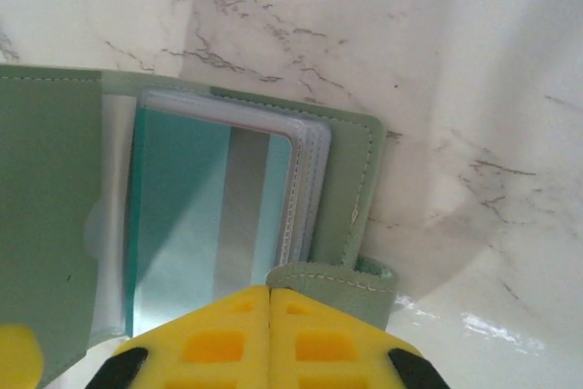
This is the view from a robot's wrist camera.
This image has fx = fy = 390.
am I lined up on the teal credit card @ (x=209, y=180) to within 5 centimeters
A: Yes B: No
Answer: A: Yes
From the tips of the fingers, how far forward along the approach axis is the teal credit card?
A: 5.0 centimeters B: 3.1 centimeters C: 2.0 centimeters
Answer: B: 3.1 centimeters
